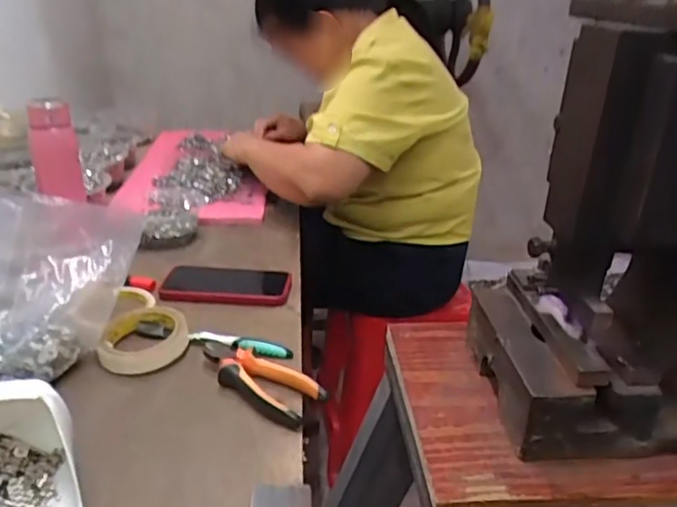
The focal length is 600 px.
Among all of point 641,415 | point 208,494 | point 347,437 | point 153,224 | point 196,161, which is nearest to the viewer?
point 208,494

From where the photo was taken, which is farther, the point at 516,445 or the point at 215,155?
the point at 215,155

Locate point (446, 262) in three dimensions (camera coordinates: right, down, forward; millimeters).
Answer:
(231, 20, 1278)

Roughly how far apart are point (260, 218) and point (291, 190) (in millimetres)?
73

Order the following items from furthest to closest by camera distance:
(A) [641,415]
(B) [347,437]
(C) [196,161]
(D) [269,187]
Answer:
(B) [347,437], (C) [196,161], (D) [269,187], (A) [641,415]

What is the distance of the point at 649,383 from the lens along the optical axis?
0.571 m

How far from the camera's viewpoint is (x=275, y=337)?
2.439 feet

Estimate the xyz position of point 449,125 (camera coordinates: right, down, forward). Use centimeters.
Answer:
(21.0, -24.2, 112.7)

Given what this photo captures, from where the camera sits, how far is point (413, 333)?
0.790 m

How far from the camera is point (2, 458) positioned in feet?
1.591

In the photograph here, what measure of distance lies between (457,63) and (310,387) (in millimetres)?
1400

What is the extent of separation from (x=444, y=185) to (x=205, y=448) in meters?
0.741

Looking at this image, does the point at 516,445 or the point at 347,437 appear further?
the point at 347,437

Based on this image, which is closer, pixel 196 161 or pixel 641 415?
pixel 641 415

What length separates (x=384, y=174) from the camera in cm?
107.3

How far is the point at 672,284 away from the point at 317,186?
59.6cm

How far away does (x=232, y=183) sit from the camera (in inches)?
44.95

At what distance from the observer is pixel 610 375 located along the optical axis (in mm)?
563

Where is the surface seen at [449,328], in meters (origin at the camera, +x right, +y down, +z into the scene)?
(0.149, 0.101, 0.799)

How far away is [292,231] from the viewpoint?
0.998 metres

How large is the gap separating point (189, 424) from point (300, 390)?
0.115 metres

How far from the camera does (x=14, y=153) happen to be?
43.67 inches

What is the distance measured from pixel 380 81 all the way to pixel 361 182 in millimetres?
185
